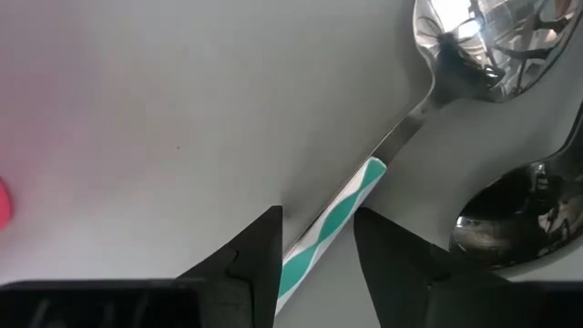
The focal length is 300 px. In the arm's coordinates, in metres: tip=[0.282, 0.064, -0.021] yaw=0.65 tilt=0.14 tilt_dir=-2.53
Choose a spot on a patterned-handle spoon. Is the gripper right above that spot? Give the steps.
Patterned-handle spoon: at (364, 187)
Going straight down, the gripper lands at: (321, 218)
Offset right in the picture ≈ 0.013 m
Offset up in the picture ≈ 0.020 m
Picture right, in the arm's axes = (cos(yaw), sin(yaw)) = (cos(0.65), sin(0.65)) = (0.796, 0.605)
Picture up, in the arm's axes = (-sin(yaw), cos(yaw)) = (-0.605, 0.796)
Move = offset right × picture right + offset up × picture up = 0.013 × (0.796, 0.605) + 0.020 × (-0.605, 0.796) = (-0.002, 0.024) m
Target = tip + move = (0.282, 0.064) + (-0.002, 0.024) = (0.280, 0.088) m
Distance to move = √((-0.002)² + 0.024²) = 0.024 m
Lined up (within 0.02 m)? 0.024 ≥ 0.02, so no
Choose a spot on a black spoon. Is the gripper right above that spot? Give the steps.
Black spoon: at (510, 223)
Going straight down, the gripper lands at: (321, 218)
Offset right in the picture ≈ 0.056 m
Offset up in the picture ≈ 0.009 m
Picture right, in the arm's axes = (cos(yaw), sin(yaw)) = (cos(0.65), sin(0.65)) = (0.796, 0.605)
Picture up, in the arm's axes = (-sin(yaw), cos(yaw)) = (-0.605, 0.796)
Move = offset right × picture right + offset up × picture up = 0.056 × (0.796, 0.605) + 0.009 × (-0.605, 0.796) = (0.039, 0.041) m
Target = tip + move = (0.282, 0.064) + (0.039, 0.041) = (0.321, 0.105) m
Distance to move = √(0.039² + 0.041²) = 0.057 m
Lined up (within 0.02 m)? 0.057 ≥ 0.02, so no
